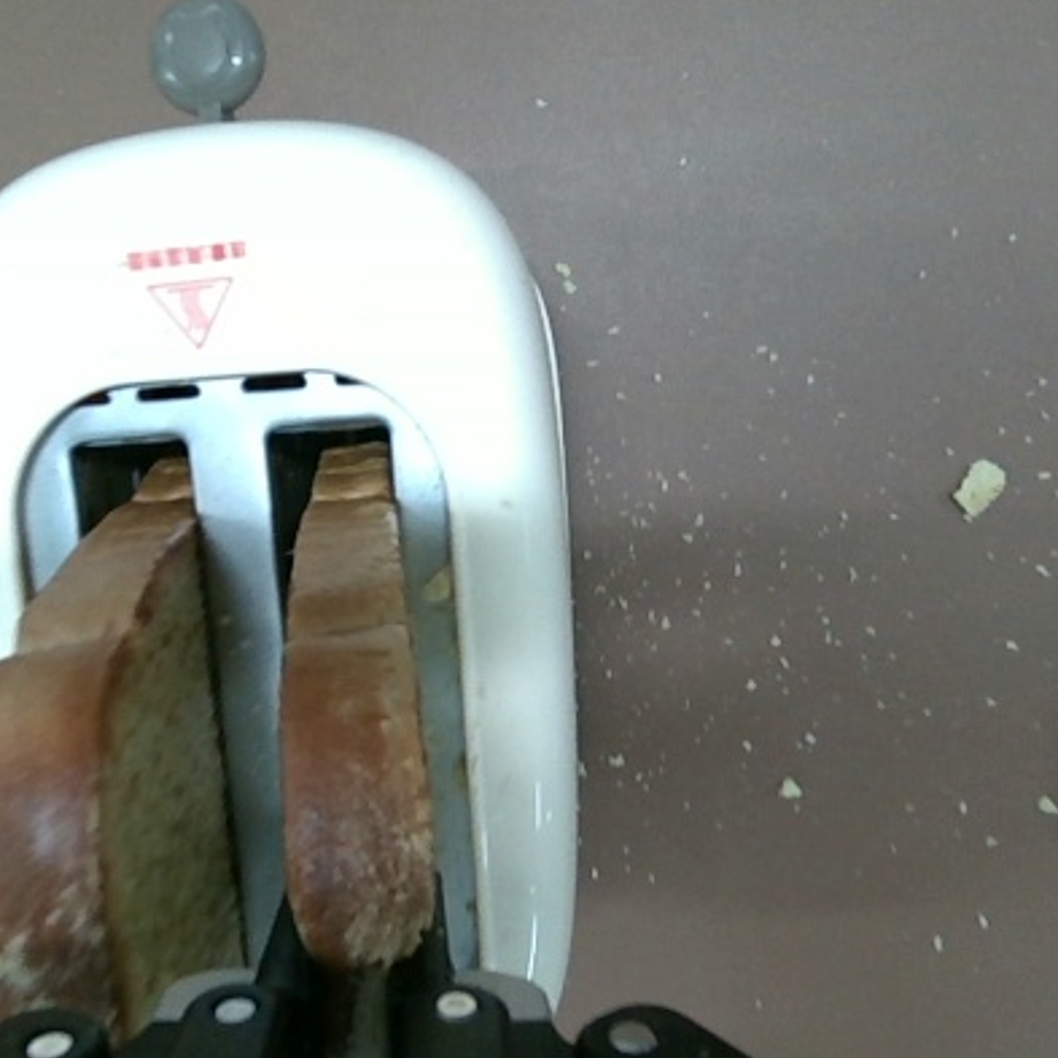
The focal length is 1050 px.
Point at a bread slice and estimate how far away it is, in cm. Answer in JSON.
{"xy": [356, 701], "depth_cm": 13.9}
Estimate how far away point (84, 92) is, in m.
0.357
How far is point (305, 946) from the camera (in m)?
0.135
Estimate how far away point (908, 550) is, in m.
0.356
